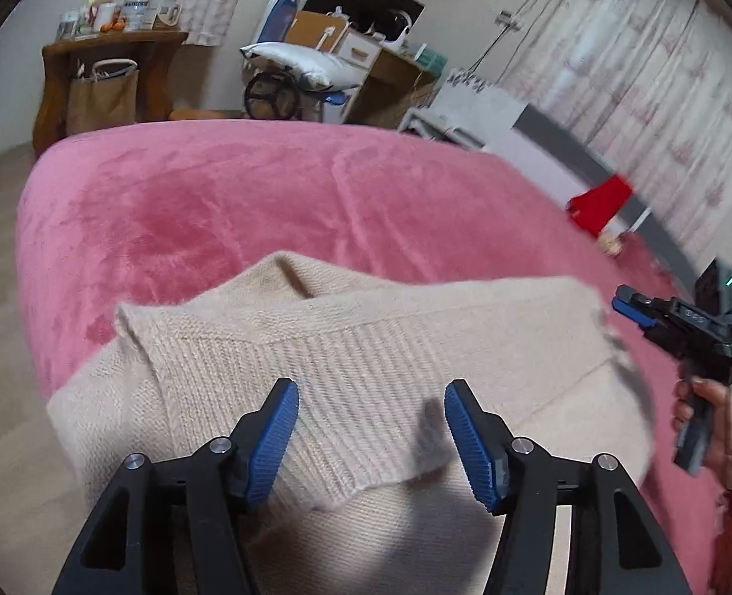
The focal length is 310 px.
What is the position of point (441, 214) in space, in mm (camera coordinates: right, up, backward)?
(93, 103, -369)

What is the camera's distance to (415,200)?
36.8cm

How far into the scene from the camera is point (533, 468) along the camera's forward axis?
60 mm

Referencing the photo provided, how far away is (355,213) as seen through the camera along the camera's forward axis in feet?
0.928

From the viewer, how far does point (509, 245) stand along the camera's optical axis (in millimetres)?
413

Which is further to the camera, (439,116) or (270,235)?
(439,116)

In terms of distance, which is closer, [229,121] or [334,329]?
[334,329]

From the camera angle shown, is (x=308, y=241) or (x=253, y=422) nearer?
(x=253, y=422)

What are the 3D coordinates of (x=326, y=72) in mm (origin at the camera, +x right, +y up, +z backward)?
(-127, 704, -778)

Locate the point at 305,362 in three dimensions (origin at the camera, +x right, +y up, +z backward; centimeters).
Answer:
(-2.5, -2.6, -12.2)

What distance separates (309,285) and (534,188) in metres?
1.516

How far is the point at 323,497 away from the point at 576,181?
6.313 feet

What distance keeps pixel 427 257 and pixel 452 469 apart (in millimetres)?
200

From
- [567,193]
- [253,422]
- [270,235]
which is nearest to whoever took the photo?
[253,422]

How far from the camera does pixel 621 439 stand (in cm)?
17.1

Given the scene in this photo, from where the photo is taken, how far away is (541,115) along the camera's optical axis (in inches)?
54.81

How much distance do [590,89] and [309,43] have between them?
5.293ft

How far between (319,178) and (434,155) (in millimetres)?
423

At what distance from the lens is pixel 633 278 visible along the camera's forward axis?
3.707 ft

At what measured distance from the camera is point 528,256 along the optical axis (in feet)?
1.385

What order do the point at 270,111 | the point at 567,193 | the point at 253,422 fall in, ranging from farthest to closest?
the point at 567,193, the point at 270,111, the point at 253,422

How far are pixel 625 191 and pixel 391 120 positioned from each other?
64.00 inches

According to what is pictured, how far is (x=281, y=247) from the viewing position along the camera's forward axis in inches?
8.26
